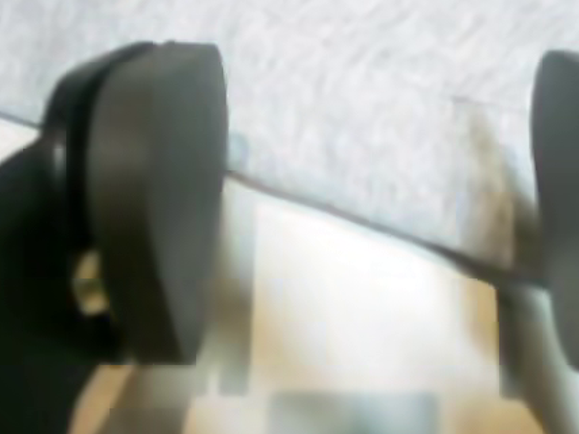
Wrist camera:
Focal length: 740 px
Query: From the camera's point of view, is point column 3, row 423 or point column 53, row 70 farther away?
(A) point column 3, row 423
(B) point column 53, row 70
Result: (B) point column 53, row 70
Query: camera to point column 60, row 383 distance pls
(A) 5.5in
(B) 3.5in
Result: (B) 3.5in
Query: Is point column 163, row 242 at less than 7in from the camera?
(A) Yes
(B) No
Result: (A) Yes
